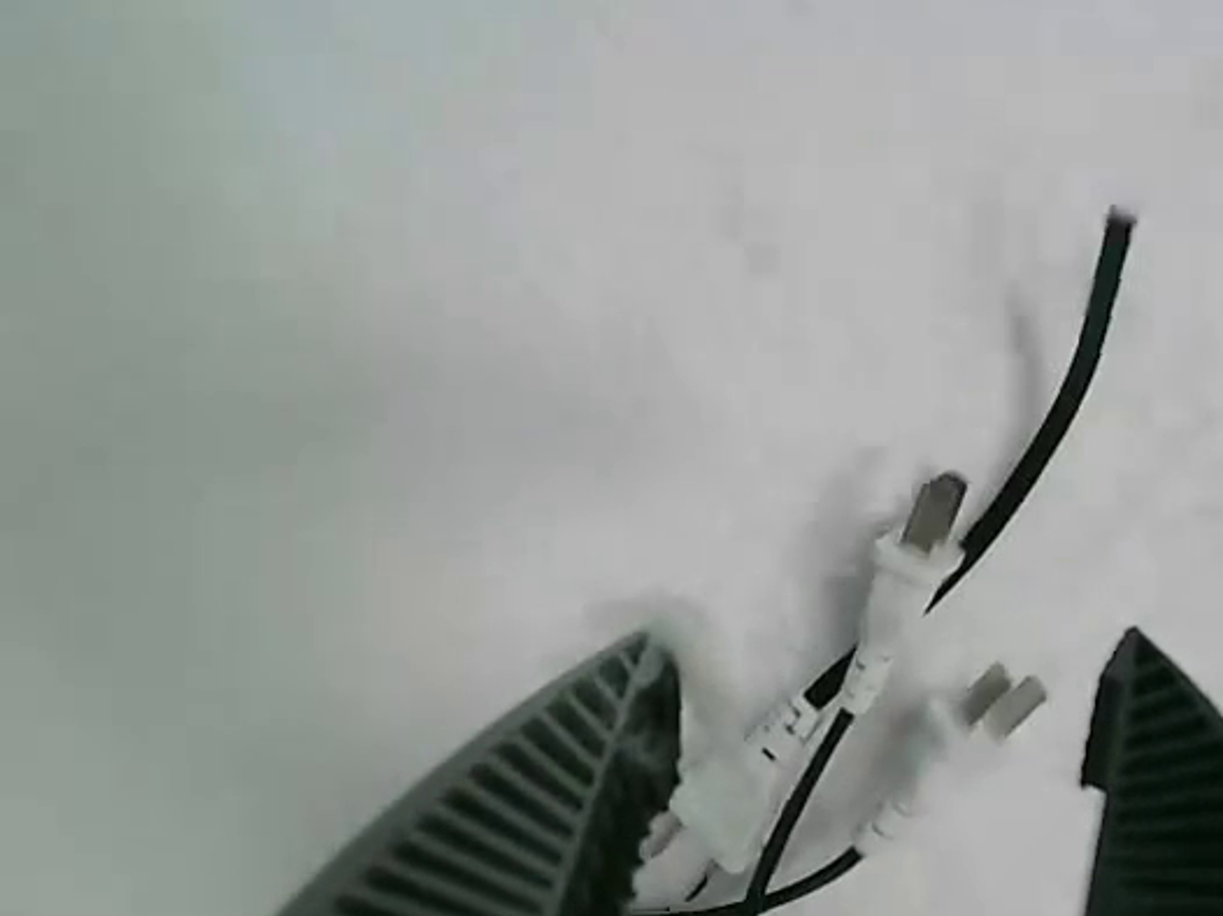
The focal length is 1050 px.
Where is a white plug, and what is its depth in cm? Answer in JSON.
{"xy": [993, 707], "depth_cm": 22.2}
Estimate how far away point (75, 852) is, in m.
0.254
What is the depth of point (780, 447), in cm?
21.5
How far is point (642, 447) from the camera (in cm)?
21.9
